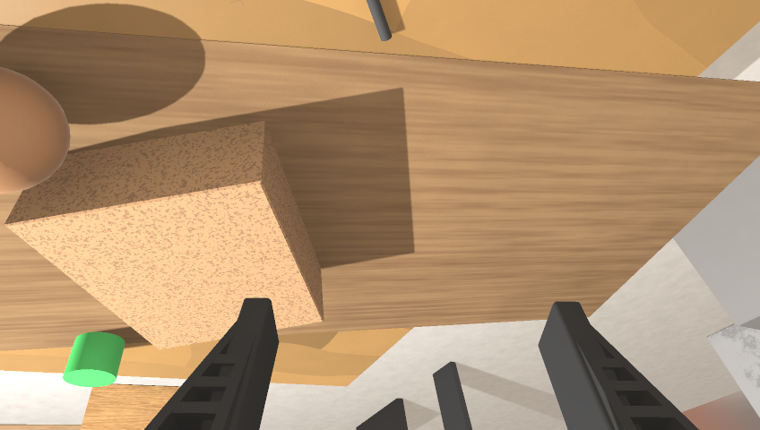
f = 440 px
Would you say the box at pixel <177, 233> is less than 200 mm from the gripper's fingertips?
Yes.
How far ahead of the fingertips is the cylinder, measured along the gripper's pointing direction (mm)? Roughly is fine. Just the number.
111
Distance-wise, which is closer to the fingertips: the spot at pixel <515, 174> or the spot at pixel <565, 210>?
spot at pixel <515, 174>
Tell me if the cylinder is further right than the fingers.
No.
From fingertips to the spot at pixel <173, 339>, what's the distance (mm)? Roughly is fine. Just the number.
200
